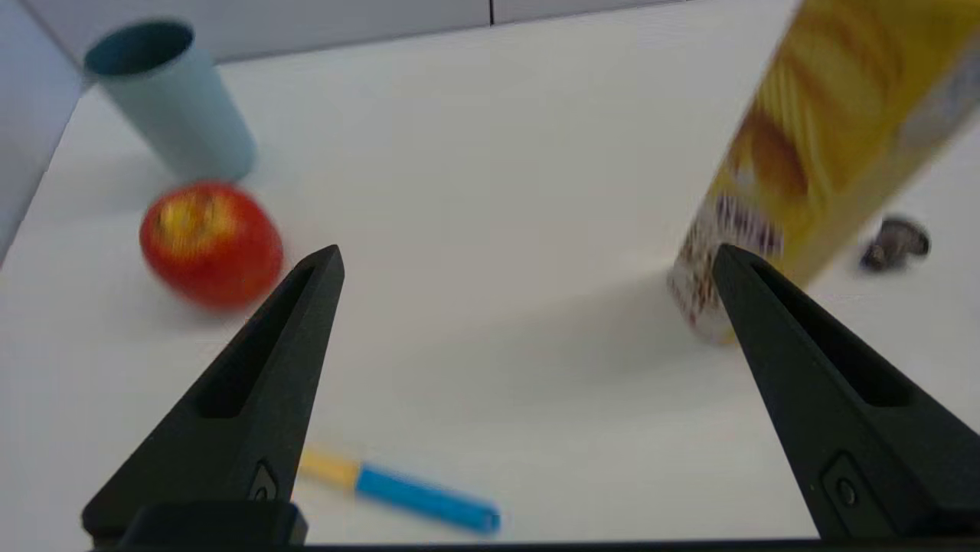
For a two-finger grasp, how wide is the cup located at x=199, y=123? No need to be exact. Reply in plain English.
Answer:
Just about 7 cm.
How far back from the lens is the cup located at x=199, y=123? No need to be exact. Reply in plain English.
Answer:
It's roughly 35 cm from the lens.
